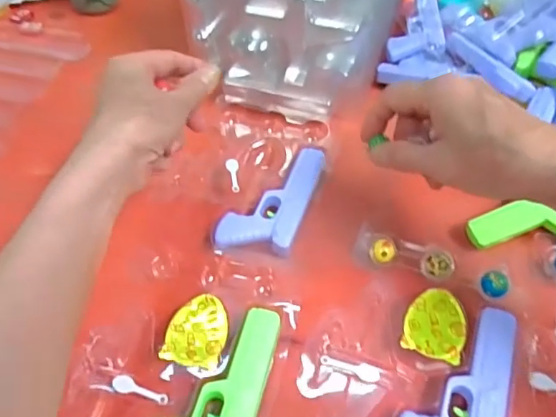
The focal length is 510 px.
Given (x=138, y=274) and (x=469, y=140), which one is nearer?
(x=469, y=140)

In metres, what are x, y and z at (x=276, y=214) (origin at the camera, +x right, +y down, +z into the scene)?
(-0.001, 0.005, 0.411)

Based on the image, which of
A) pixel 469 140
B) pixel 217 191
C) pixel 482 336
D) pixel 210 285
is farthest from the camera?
pixel 217 191

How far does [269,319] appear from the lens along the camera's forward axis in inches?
13.78

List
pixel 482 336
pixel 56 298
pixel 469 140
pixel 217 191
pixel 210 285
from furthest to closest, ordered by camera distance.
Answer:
1. pixel 217 191
2. pixel 210 285
3. pixel 482 336
4. pixel 469 140
5. pixel 56 298

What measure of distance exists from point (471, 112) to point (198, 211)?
0.227 m

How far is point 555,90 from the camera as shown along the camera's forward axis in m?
0.474

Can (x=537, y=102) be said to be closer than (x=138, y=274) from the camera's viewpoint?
No

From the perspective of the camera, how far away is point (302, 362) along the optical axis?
33.8 cm

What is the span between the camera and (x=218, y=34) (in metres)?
0.472

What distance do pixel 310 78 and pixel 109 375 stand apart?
0.967 feet

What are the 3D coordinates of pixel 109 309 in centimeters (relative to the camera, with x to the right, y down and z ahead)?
(-12.1, 7.3, 36.8)

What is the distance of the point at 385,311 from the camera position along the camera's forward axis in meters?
0.357

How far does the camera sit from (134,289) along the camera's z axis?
0.379 metres

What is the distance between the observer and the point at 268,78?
476 mm

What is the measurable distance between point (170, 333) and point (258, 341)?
0.195 ft

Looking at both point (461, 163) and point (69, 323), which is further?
point (461, 163)

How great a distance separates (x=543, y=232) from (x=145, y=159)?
0.301 m

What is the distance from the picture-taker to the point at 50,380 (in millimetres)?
238

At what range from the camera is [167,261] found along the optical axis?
0.389 metres

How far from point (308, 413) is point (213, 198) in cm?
19.4

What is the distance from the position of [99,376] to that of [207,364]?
0.076 metres

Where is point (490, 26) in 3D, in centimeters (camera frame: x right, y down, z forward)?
(21.3, -18.3, 51.1)
